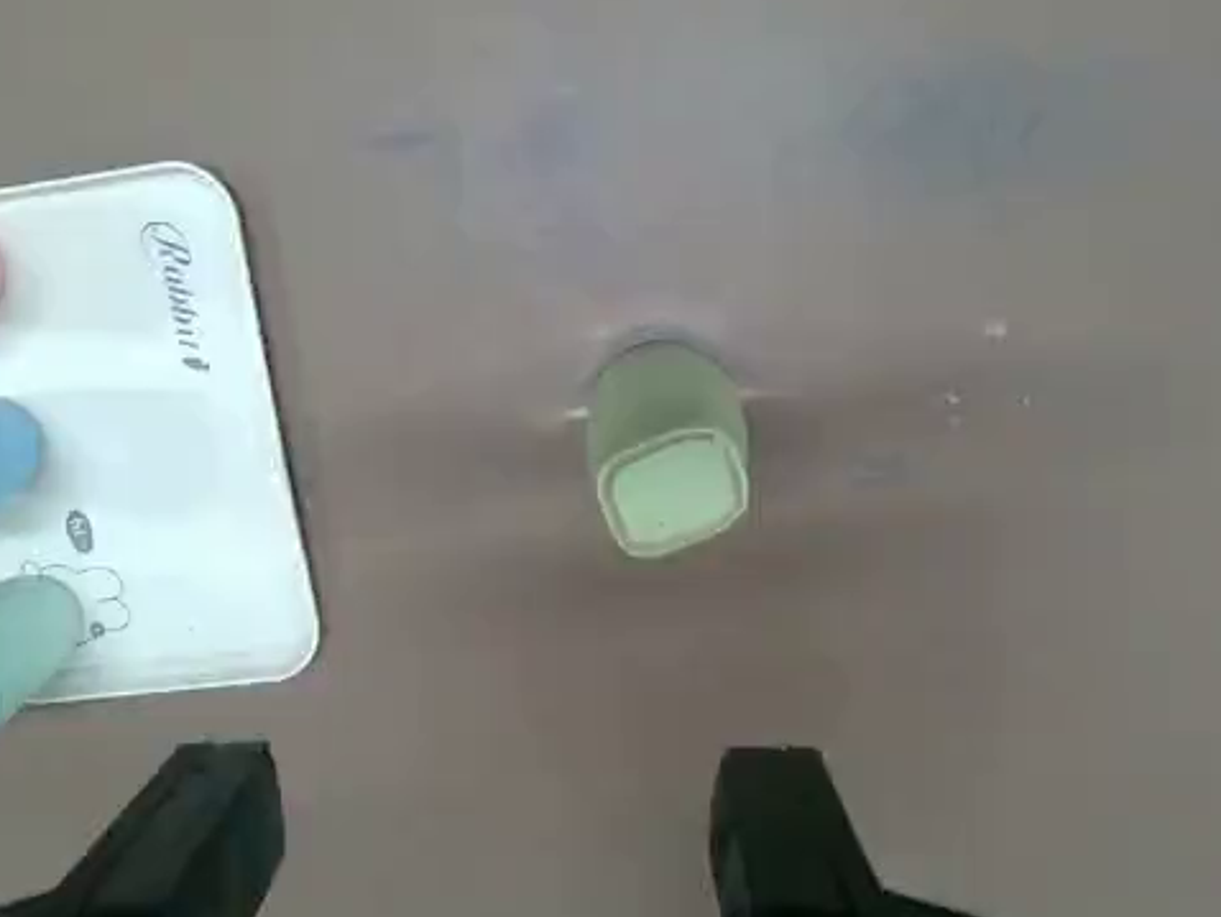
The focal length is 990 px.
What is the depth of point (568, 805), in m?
0.61
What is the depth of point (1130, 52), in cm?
49.7
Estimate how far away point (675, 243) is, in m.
0.53
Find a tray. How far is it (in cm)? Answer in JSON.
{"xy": [123, 333], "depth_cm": 56.6}
